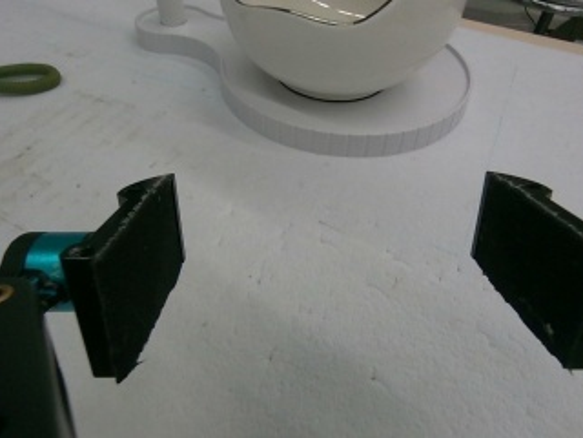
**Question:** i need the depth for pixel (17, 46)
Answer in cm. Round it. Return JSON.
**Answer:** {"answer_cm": 30}

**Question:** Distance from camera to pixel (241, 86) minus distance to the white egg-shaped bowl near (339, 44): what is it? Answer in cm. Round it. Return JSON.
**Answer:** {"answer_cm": 6}

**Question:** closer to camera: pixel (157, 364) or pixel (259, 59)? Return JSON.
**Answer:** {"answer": "pixel (157, 364)"}

